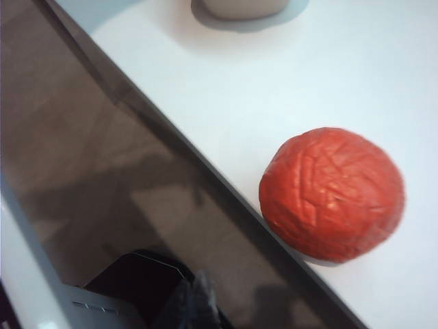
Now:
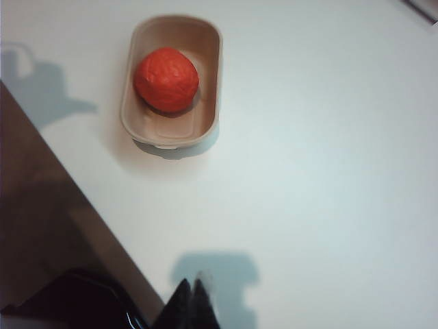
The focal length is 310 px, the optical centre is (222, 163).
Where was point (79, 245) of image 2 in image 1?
[141, 227]
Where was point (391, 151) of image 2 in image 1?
out of view
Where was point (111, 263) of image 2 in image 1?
[174, 245]
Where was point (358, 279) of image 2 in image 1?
out of view
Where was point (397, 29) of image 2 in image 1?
out of view
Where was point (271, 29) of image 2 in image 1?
out of view
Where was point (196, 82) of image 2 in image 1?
out of view
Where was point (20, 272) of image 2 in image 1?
[85, 256]
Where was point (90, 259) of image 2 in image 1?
[153, 241]
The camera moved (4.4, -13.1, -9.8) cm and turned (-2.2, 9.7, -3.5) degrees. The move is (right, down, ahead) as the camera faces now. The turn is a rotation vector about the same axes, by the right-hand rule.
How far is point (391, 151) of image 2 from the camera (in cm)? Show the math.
Match in image 1: out of view, so can't triangulate
Depth ≈ 39.9 cm
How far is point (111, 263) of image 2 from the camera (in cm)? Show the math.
Match in image 1: (174, 245)
Lens distortion: small
With the camera's turn undone = (174, 245) rotated by (2.2, -9.7, 3.5) degrees = (114, 231)
Shift in y = 231 - 263 = -32 px
Pixels from centre = 231 - 163 = 68 px
Depth = (focal length × move down - pixels from centre × move ahead) / shift = (310 × (-13.1) - 68 × (-9.8)) / (-32) = (-4061 - (-666.4)) / (-32) = -3394.6 / (-32) = 106.1 cm
